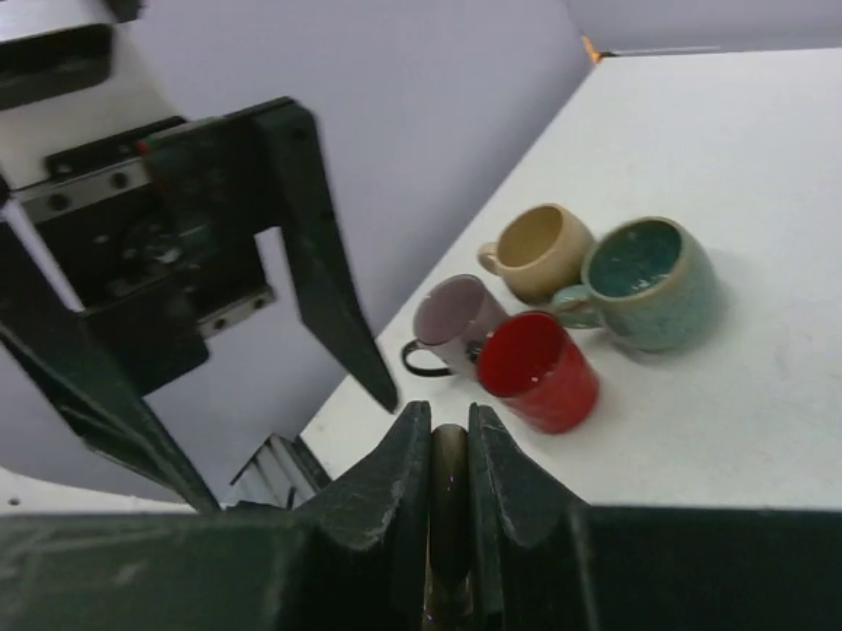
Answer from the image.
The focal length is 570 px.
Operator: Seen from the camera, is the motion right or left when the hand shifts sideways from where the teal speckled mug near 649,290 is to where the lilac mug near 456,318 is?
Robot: left
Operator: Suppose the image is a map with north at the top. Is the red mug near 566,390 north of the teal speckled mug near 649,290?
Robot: no
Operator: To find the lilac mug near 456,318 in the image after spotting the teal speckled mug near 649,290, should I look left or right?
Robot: left
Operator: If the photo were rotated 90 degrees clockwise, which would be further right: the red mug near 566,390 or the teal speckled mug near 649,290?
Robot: the teal speckled mug
